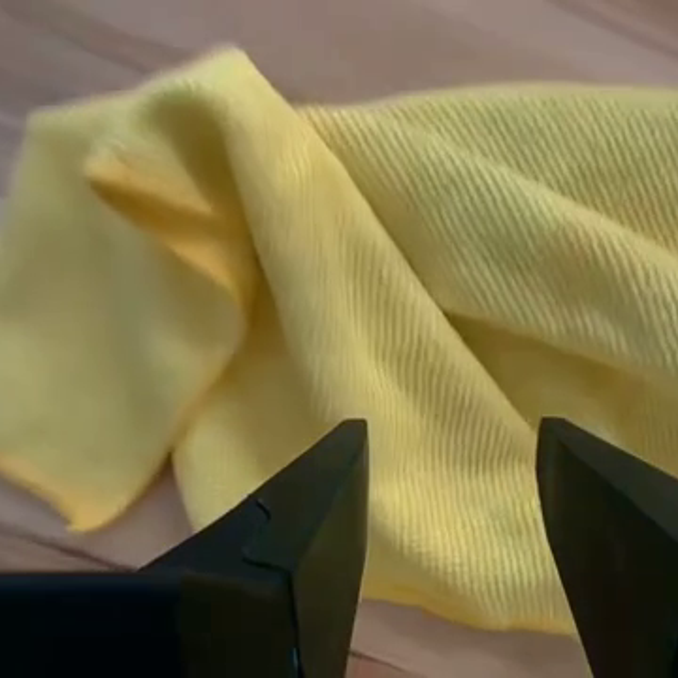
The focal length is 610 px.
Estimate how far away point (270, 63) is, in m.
0.159
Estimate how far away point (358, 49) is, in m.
0.158
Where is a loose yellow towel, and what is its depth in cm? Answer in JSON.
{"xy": [543, 283], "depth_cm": 14.1}
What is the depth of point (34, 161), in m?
0.147
